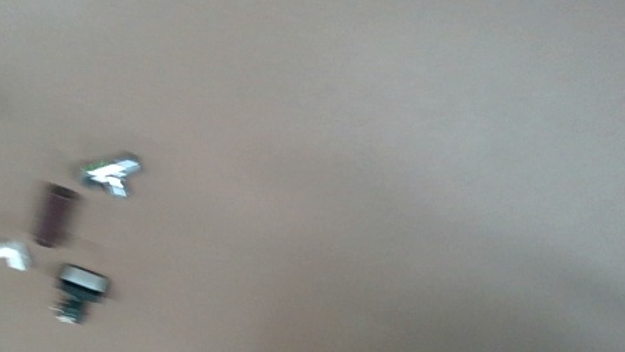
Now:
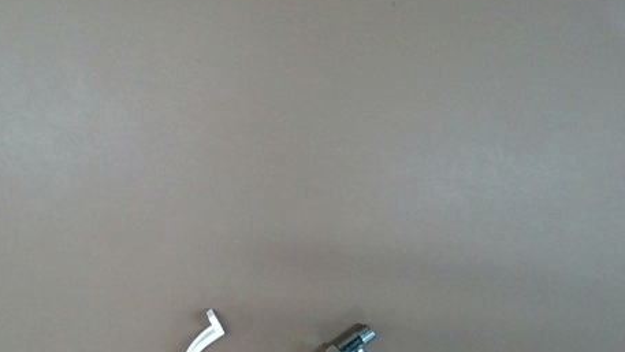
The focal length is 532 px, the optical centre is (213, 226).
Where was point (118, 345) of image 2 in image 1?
out of view
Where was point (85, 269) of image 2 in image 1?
out of view
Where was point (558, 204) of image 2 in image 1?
[387, 97]
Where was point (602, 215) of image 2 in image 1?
[428, 126]
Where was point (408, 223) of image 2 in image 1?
[214, 58]
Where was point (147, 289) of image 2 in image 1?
out of view
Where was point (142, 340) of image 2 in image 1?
out of view
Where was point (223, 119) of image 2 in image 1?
out of view
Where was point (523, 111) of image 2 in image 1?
out of view
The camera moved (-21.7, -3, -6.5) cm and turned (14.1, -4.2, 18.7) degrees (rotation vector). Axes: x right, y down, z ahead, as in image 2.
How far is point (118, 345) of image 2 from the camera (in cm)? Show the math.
In image 1: out of view, so can't triangulate
Depth ≈ 61.1 cm
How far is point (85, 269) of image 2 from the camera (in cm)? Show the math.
In image 1: out of view, so can't triangulate
Depth ≈ 60.2 cm
